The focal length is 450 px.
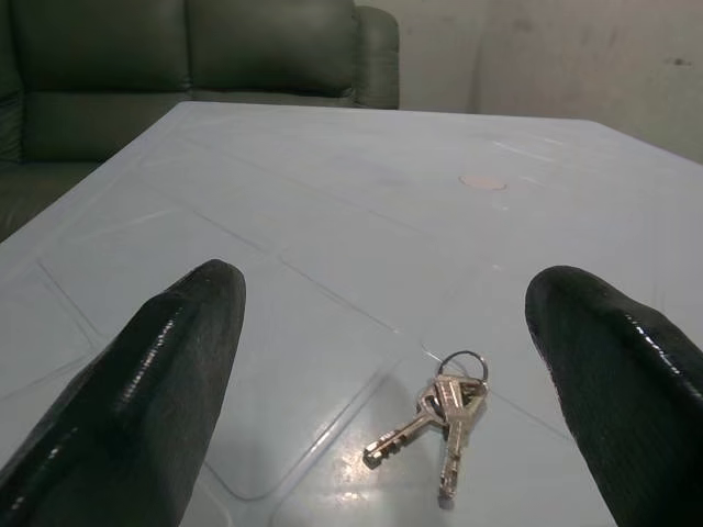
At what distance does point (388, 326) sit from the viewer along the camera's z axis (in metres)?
0.221

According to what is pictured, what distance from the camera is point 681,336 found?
0.068 meters

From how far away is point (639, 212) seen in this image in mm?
401

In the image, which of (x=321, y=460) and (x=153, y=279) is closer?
(x=321, y=460)

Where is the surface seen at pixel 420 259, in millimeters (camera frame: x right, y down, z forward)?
(45, -2, 287)

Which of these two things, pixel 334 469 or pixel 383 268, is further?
pixel 383 268

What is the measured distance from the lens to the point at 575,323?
8.3 centimetres

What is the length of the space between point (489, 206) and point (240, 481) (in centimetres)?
31.1

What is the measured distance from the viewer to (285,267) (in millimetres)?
267

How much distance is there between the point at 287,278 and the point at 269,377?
8.1 cm

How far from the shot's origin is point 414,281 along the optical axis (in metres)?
0.262

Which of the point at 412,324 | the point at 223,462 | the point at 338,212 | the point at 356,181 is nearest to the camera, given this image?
the point at 223,462

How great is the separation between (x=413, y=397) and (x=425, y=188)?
274mm

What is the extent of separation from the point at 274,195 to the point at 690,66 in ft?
3.013

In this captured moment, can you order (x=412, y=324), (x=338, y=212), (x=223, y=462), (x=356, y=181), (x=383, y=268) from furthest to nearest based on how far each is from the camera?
1. (x=356, y=181)
2. (x=338, y=212)
3. (x=383, y=268)
4. (x=412, y=324)
5. (x=223, y=462)

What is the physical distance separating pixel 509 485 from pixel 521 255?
0.186 meters

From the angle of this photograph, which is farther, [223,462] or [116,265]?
[116,265]

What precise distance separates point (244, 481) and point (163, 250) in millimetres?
172

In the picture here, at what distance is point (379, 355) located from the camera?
0.663 feet

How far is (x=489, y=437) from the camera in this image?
0.536 ft

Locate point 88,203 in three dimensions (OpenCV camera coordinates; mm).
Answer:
(-196, -44, 332)

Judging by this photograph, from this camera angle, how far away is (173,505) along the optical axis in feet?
0.222

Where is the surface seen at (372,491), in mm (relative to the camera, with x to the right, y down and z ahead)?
(7, 74, 144)
